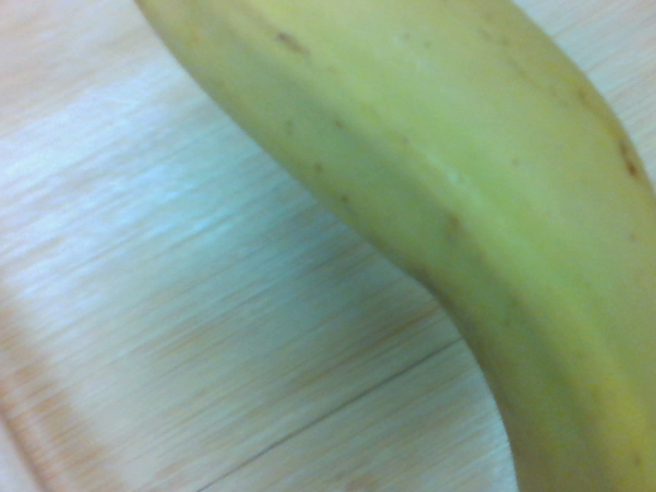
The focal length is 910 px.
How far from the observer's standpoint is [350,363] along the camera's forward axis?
0.661ft

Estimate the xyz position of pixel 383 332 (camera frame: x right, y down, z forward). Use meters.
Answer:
(0.012, 0.019, 0.202)

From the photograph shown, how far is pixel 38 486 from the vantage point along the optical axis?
0.19m

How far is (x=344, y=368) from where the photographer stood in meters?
0.20

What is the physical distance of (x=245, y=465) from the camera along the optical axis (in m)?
0.20

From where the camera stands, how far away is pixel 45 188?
0.643ft

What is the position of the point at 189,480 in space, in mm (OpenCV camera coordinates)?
(-29, 50, 199)

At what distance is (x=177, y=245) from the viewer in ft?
0.65

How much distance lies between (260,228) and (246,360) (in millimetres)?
29

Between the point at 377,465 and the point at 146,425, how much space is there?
51mm

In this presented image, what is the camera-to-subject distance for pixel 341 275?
7.90 inches

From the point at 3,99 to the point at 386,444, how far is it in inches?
4.33

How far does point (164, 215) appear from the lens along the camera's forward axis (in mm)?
198

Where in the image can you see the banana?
[472, 210]

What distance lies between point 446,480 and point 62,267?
95 millimetres
